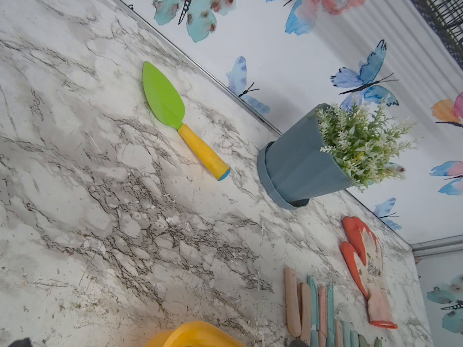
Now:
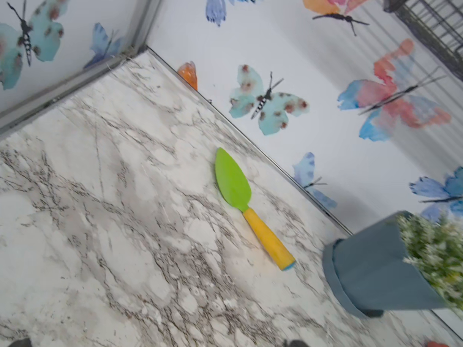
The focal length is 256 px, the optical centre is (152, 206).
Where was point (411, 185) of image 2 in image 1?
[332, 78]
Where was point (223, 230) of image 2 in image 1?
[159, 151]
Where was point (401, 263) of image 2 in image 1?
[319, 153]
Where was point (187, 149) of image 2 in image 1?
[110, 68]
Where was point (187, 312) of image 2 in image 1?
[131, 237]
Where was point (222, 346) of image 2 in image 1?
[168, 259]
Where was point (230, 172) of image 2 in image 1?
[160, 88]
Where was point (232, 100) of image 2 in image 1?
[155, 2]
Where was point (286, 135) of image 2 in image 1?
[216, 39]
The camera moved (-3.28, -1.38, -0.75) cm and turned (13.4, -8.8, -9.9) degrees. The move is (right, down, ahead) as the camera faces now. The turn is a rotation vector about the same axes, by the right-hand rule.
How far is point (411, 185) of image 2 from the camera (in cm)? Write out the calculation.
Match in image 1: (332, 78)
Lens distortion: small, but non-square pixels can throw off triangulation
Estimated depth ≈ 46.2 cm
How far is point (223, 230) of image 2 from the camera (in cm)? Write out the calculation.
Match in image 1: (159, 151)
Lens distortion: small
Without the rotation = (159, 151) rotated by (-13.4, 8.8, 9.9) degrees = (202, 217)
Parallax in x = 202 - 223 = -21 px
Pixels from centre = 202 - 152 = 50 px
Depth = (focal length · move right - pixels from centre · move ahead) / parallax = (256 · (-3.28) - 50 · (-0.75)) / (-21) = (-839.68 - (-37.5)) / (-21) = -802.18 / (-21) = 38.2 cm
